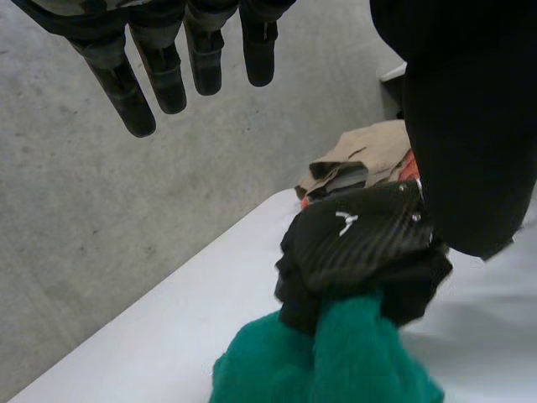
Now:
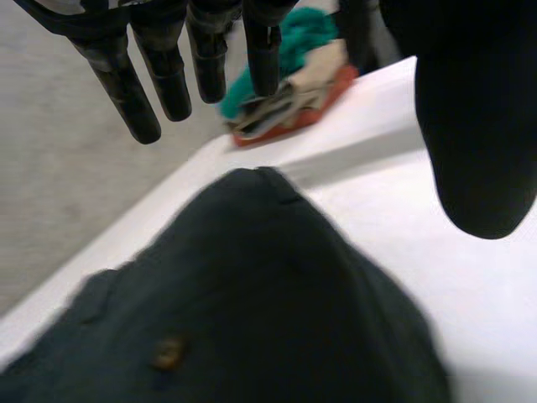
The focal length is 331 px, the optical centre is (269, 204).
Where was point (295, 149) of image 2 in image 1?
hidden
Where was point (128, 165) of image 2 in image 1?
[202, 212]
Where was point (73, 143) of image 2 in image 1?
[160, 189]
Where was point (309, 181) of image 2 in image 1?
hidden
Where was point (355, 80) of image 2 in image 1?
hidden
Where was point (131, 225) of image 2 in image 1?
[201, 275]
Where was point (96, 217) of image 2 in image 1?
[168, 258]
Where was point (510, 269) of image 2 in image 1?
out of view
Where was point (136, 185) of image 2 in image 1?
[205, 231]
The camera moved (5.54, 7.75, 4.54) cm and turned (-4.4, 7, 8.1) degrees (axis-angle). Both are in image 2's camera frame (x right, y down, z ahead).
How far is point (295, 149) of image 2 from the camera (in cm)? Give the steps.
Match in image 1: hidden, so can't triangulate
Estimated depth ≈ 49.4 cm
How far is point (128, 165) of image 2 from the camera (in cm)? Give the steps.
Match in image 1: (202, 212)
Lens distortion: small
Without the rotation = (202, 212) rotated by (4.4, -7, -8.1) degrees = (159, 199)
Disparity in y = 199 - 165 = 34 px
Pixels from centre = 199 - 204 = -5 px
Depth = (focal length * move down - pixels from centre * move ahead) / disparity = (331 * 7.75 - (-5) * 4.54) / 34 = (2565.25 - (-22.7)) / 34 = 2587.95 / 34 = 76.1 cm
